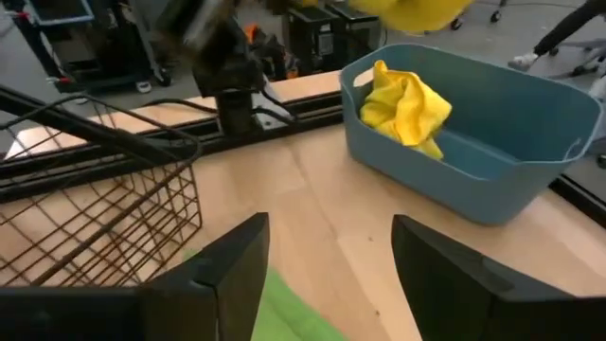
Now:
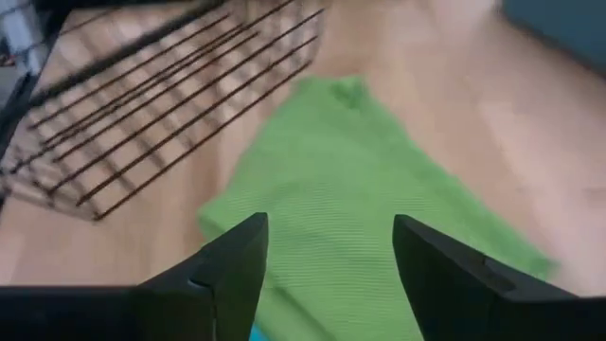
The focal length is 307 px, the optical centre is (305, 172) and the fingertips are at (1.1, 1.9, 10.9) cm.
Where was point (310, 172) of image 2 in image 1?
out of view
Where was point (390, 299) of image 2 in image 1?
out of view
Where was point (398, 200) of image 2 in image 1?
out of view
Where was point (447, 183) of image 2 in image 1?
[308, 324]
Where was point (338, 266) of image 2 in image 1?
out of view
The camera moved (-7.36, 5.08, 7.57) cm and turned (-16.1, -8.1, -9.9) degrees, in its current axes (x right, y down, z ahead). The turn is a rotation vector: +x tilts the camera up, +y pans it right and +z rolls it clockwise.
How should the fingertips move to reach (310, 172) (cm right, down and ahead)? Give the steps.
Same point in image 1: out of view, so can't triangulate
Depth ≈ 20.4 cm
Right of the camera = (x − centre x) × depth ÷ focal length = (310 − 305) × 20.4 ÷ 307 = 0.3 cm
Down from the camera = (y − centre y) × depth ÷ focal length = (172 − 172) × 20.4 ÷ 307 = 0.0 cm
From the fingertips = (right, down, depth) − fingertips = (0.3, 0.0, 20.4) − (1.1, 1.9, 10.9) = (-0.8, -1.9, 9.5) cm
Between the fingers? no
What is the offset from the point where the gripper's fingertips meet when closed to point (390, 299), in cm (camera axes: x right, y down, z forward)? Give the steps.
Same point in image 1: out of view, so can't triangulate
Depth ≈ 16.7 cm
Right of the camera = (x − centre x) × depth ÷ focal length = (390 − 305) × 16.7 ÷ 307 = 4.6 cm
Down from the camera = (y − centre y) × depth ÷ focal length = (299 − 172) × 16.7 ÷ 307 = 6.9 cm
From the fingertips = (right, down, depth) − fingertips = (4.6, 6.9, 16.7) − (1.1, 1.9, 10.9) = (3.5, 5.0, 5.8) cm
Between the fingers? no
